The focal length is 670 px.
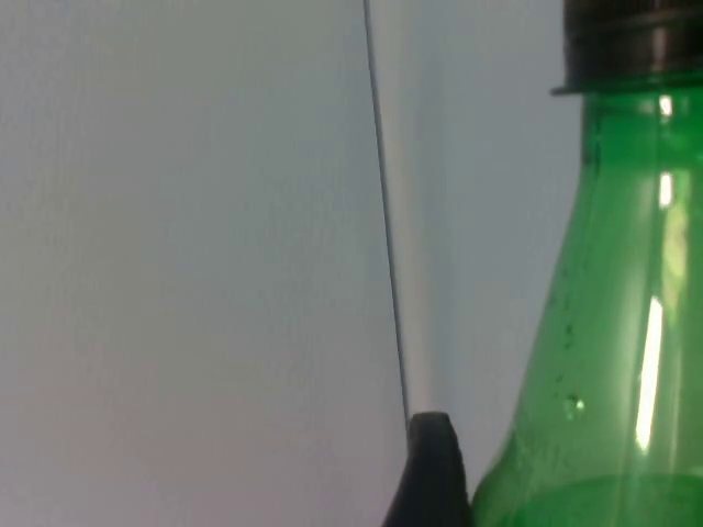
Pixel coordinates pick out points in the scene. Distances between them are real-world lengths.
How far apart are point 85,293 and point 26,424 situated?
0.049 meters

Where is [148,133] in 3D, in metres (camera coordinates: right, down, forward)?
(-0.069, -0.047, 0.226)

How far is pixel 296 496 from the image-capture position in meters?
0.293

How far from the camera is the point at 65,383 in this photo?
23.4 cm

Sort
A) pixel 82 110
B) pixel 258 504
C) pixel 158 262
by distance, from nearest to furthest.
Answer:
pixel 82 110 → pixel 158 262 → pixel 258 504

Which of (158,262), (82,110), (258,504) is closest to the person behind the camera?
(82,110)

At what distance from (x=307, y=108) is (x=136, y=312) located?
9.6 centimetres

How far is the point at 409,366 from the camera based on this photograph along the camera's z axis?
0.306m

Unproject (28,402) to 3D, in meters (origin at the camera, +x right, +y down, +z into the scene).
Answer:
(-0.111, 0.043, 0.230)

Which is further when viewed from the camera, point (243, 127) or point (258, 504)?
point (258, 504)

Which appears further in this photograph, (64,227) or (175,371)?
(175,371)

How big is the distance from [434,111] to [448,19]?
0.114 feet

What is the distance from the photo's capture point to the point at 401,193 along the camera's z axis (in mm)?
279

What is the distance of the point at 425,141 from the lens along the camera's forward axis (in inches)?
10.86

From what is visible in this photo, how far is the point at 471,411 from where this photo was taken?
0.329 metres

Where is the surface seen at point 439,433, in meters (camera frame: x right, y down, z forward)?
(0.013, 0.024, 0.105)

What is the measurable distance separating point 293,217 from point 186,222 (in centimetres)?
4.1

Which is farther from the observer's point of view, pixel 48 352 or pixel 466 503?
pixel 48 352

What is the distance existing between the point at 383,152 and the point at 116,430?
0.481 feet

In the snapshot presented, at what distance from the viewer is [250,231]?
0.252 metres

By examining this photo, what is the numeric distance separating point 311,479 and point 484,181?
0.494 feet

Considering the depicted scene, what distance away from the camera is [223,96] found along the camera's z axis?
234 millimetres

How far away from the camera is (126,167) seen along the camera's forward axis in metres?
0.225
